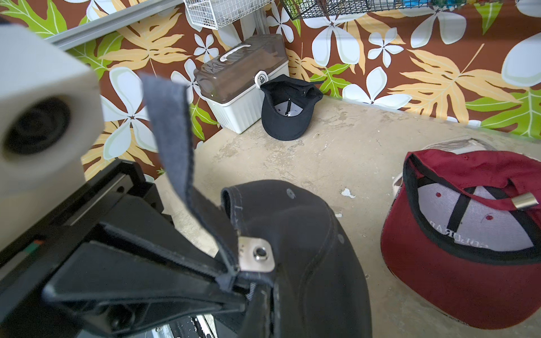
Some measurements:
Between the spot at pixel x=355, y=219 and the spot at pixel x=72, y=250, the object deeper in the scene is the spot at pixel x=355, y=219.
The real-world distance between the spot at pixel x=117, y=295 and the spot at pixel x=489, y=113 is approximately 74.5 centimetres.
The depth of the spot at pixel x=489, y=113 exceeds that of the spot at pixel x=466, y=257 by 20.1 centimetres.
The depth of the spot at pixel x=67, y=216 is 9.6 centimetres.
